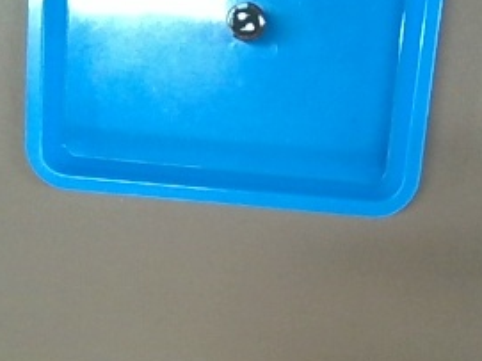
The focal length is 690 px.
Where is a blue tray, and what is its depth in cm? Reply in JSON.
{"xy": [285, 98], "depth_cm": 59.7}
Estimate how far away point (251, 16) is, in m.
0.544
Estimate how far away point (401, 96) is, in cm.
58.8
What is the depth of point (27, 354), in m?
0.639
